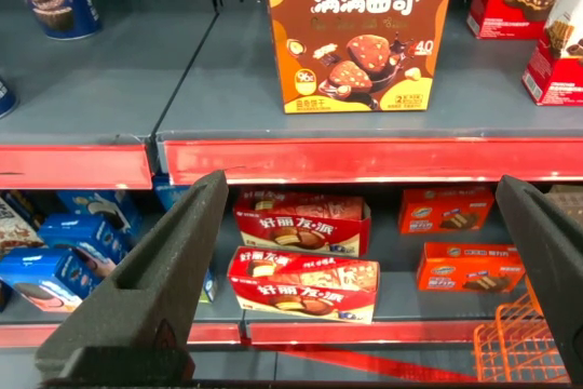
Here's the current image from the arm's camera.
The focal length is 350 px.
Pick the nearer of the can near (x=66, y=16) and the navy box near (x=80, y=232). The can.
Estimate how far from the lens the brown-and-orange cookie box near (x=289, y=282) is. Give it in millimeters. Approx. 511 millimeters.
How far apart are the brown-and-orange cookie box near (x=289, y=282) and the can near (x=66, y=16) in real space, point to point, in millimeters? Approx. 424 millimeters.
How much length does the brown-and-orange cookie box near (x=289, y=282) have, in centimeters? Approx. 21.8 centimeters.
